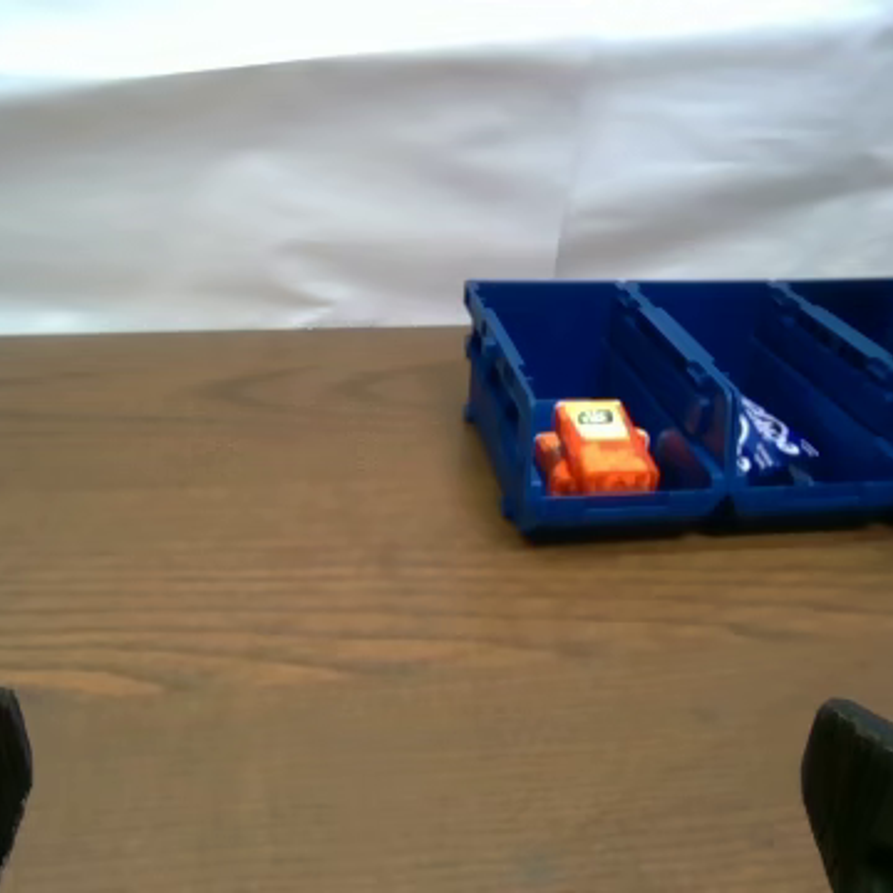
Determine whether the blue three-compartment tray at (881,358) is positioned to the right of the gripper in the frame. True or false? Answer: true
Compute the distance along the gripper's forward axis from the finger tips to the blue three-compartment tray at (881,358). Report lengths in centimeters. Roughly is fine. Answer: 33
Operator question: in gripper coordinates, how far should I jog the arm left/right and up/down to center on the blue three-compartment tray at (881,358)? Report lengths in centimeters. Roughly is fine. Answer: right 22, down 7
